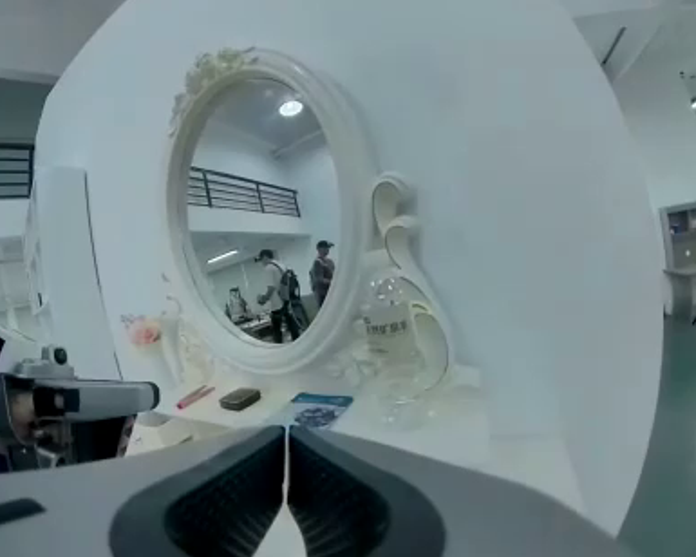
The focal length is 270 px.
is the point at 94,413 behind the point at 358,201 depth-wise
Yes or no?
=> no
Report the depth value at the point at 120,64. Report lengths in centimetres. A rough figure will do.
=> 74 cm
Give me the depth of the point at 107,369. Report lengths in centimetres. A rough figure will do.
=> 95 cm
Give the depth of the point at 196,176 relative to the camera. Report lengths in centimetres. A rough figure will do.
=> 60 cm
